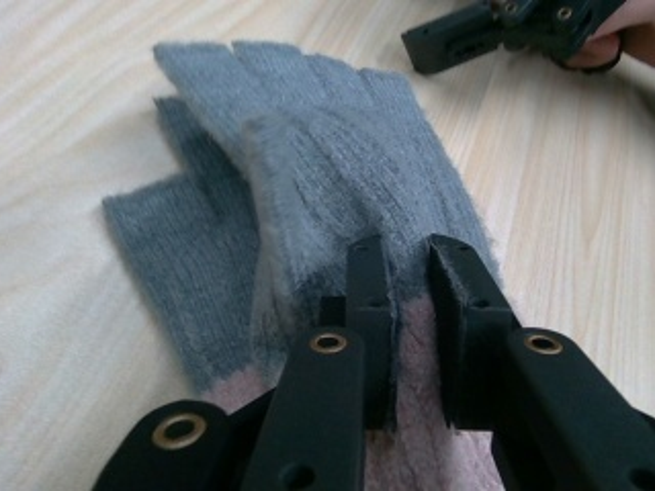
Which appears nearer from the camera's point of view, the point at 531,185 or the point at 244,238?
the point at 244,238

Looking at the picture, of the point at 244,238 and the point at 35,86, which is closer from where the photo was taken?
the point at 244,238

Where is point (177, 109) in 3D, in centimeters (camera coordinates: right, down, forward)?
(-5.1, -4.7, 15.7)

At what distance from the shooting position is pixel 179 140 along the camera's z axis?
5.89 inches

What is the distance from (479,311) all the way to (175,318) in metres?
0.065

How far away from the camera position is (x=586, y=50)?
0.237 meters

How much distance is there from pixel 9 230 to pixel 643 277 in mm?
247

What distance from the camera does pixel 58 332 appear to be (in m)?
0.122

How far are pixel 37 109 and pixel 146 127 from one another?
0.032 metres

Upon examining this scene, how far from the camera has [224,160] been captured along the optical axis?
14.6 cm

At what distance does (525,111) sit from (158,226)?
199 millimetres

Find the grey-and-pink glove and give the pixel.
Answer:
(314, 162)

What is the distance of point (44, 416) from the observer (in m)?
0.112

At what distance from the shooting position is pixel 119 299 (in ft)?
0.419

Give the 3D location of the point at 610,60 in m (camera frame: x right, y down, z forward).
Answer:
(0.167, -0.110, 0.246)

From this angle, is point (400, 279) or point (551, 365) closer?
point (551, 365)

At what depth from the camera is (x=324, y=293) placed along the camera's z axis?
100 mm

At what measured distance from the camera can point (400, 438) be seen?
0.087 meters
